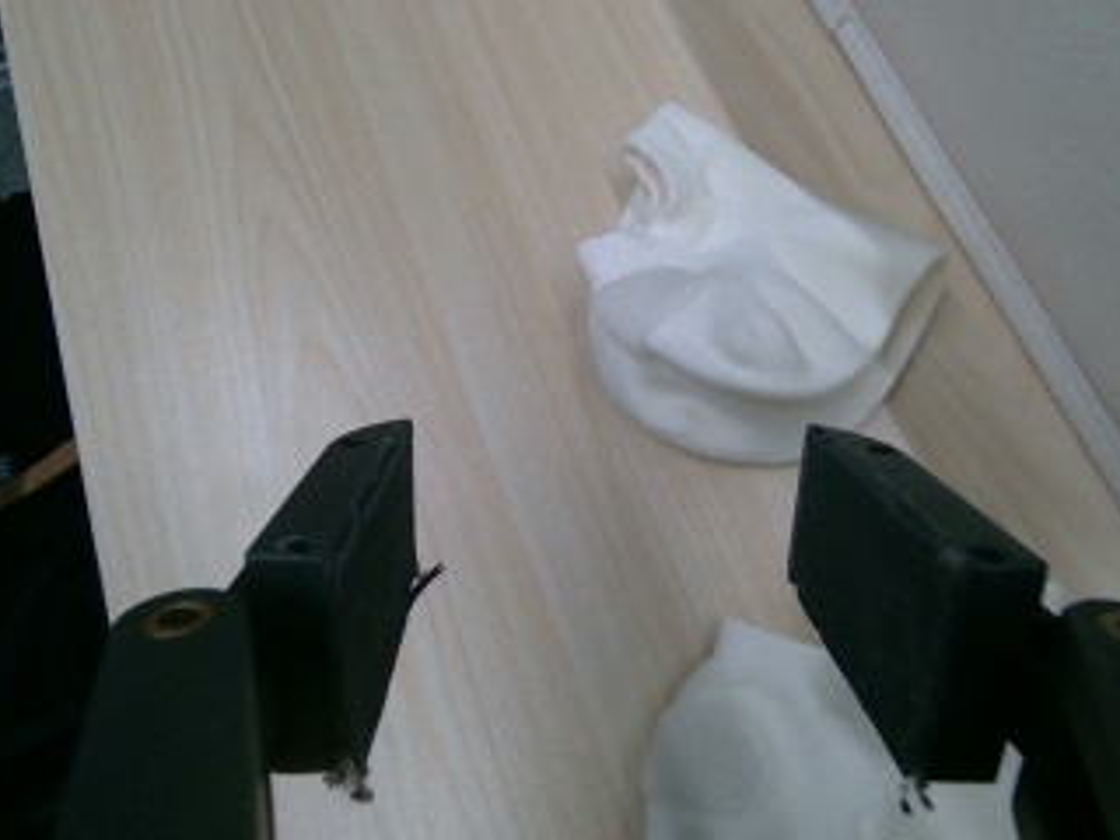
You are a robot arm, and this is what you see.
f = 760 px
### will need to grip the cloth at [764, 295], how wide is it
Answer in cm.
8.4

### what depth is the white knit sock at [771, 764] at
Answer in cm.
15.9

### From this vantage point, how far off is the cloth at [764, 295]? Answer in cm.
19.0

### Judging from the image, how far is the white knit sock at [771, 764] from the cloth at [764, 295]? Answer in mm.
108

